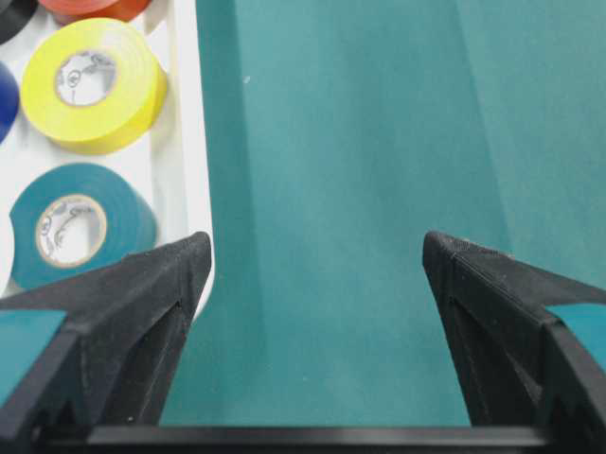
Query: Estimate the camera's range to the spot at pixel 459,163.
Result: roughly 0.299 m
Query: The spot at pixel 405,235: less than 0.43 m from camera? Return a boolean.
Result: true
Query: What depth would a depth sensor at the camera report for the spot at pixel 69,430?
Result: roughly 0.091 m
Query: How far are the spot at pixel 69,430 and the spot at pixel 389,352 from each other?
Result: roughly 0.201 m
Query: Please verify whether the lens is less than 0.2 m from the spot at pixel 389,352. Return a boolean.
Result: false
Query: Determine the distance from the spot at pixel 459,163 to the spot at pixel 444,111.
Result: roughly 0.030 m
